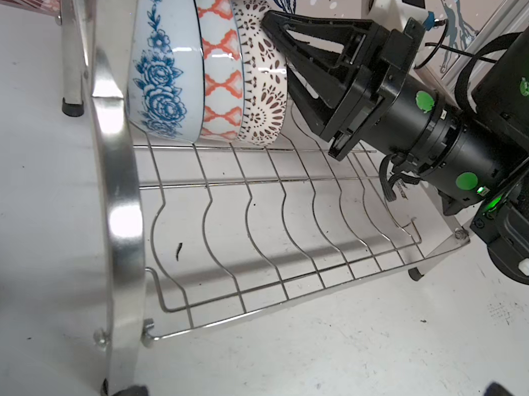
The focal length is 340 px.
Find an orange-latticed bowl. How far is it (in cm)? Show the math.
Location: (220, 69)
Opposite edges: (203, 59), (241, 57)
Span in the image = √((241 - 203)² + (59 - 57)²) = 38 px
Real span ≈ 2.5 cm
Depth = focal length · real span / span in the image = 340 · 2.5 / 38 = 22.4 cm
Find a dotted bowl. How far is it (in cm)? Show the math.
Location: (263, 89)
Opposite edges: (243, 70), (285, 68)
Span in the image = √((285 - 243)² + (70 - 68)²) = 42 px
Real span ≈ 3.1 cm
Depth = focal length · real span / span in the image = 340 · 3.1 / 42 = 25.1 cm
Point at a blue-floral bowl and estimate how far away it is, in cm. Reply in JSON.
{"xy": [162, 59], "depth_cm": 20.6}
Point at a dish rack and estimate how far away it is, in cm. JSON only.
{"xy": [115, 174], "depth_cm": 12.1}
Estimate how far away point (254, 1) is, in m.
0.246
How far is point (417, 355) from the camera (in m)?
0.334
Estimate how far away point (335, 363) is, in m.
0.286
